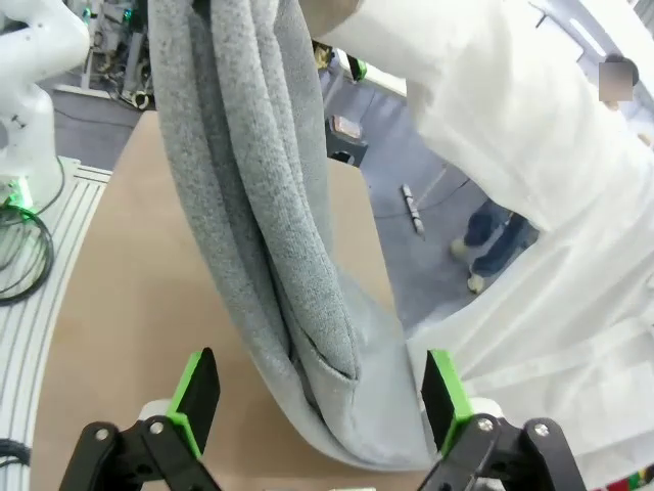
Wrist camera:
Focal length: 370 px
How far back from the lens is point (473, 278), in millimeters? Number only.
2392
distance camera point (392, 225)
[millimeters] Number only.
2425
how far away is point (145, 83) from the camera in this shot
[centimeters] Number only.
209.4
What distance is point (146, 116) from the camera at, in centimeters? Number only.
76.5
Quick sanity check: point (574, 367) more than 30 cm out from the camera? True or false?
true
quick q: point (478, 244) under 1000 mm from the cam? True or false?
false
